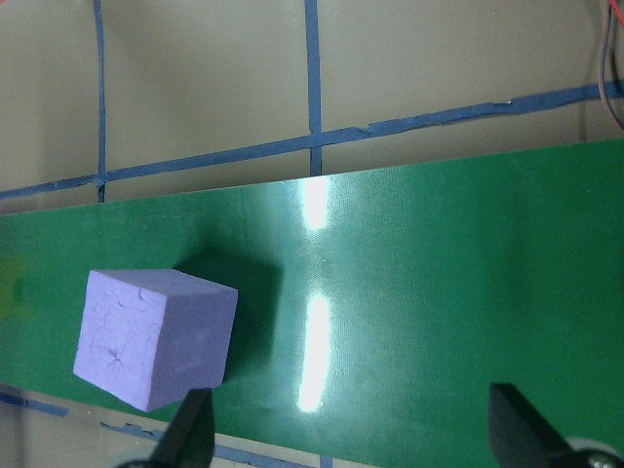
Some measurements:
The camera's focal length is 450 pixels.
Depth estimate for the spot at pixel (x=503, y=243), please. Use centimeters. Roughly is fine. Around 20 centimetres.
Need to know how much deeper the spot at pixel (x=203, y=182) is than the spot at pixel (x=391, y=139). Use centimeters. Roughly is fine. The gap is 8 centimetres.
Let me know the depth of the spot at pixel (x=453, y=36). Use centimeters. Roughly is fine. I'd estimate 28 centimetres.
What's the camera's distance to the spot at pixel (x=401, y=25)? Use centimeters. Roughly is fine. 30 centimetres from the camera.
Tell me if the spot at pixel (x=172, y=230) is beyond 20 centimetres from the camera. Yes.
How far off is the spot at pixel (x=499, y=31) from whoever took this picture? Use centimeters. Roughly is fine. The depth is 26 centimetres.
